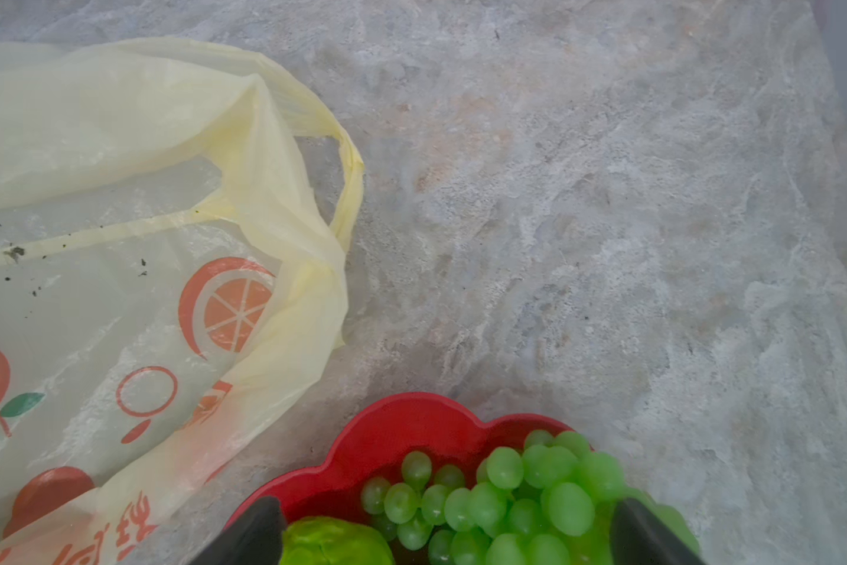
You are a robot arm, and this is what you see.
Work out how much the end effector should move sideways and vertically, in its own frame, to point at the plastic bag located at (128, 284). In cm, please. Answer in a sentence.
The sideways and vertical offset from the gripper's axis to the plastic bag located at (128, 284) is 21.7 cm to the left and 2.5 cm down.
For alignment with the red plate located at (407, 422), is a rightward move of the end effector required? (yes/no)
No.
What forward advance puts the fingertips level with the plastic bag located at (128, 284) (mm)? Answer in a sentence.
To be level with the plastic bag located at (128, 284), the gripper must still advance 175 mm.
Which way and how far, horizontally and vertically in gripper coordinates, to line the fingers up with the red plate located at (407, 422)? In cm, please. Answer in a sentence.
To line the gripper up with the red plate located at (407, 422) in its own frame, it should move 2.6 cm to the left and 7.3 cm down.
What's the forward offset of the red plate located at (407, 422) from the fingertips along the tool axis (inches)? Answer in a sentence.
Along where the gripper points, the separation between its tips and the red plate located at (407, 422) is 4.3 in.
